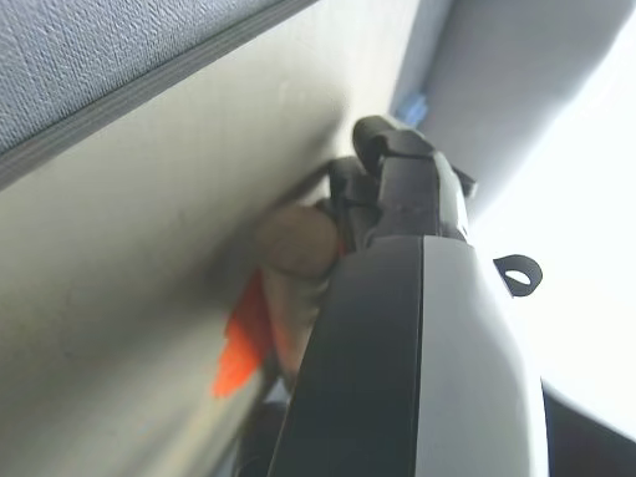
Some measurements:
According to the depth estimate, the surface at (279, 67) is 11.8 centimetres from the camera.
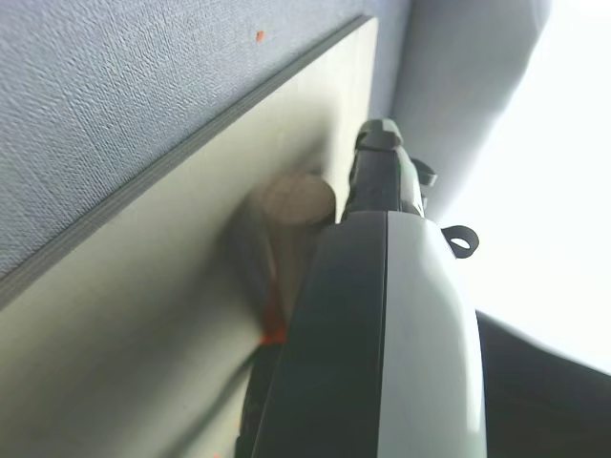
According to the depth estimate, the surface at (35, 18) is 5.0 centimetres from the camera.
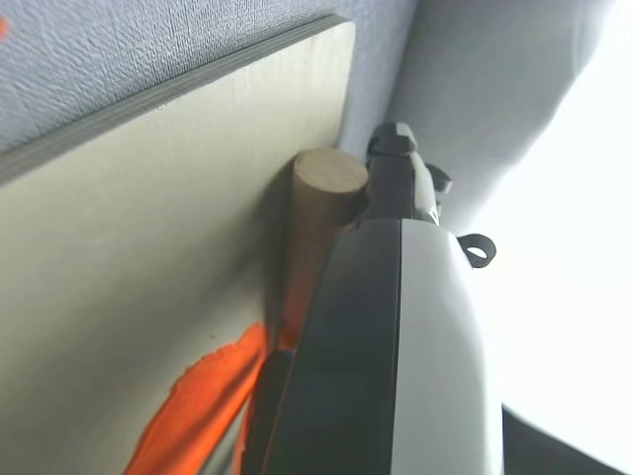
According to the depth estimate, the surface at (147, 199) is 6.6 centimetres from the camera.
